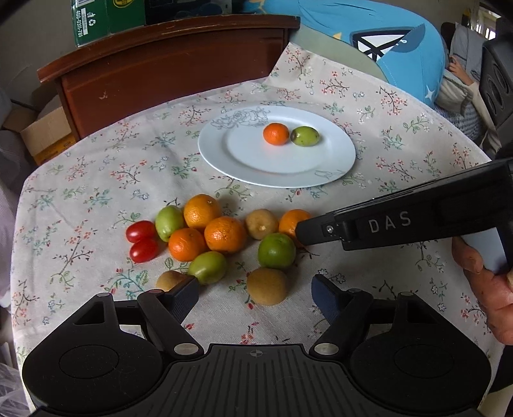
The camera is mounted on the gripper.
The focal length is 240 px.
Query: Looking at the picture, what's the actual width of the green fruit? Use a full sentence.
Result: To grasp the green fruit, the gripper must open about 3.9cm.
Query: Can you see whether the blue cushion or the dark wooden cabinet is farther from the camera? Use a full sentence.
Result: Between the blue cushion and the dark wooden cabinet, the object deeper in the scene is the dark wooden cabinet.
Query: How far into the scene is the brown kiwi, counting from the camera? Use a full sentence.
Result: Judging by eye, the brown kiwi is 16.0cm from the camera.
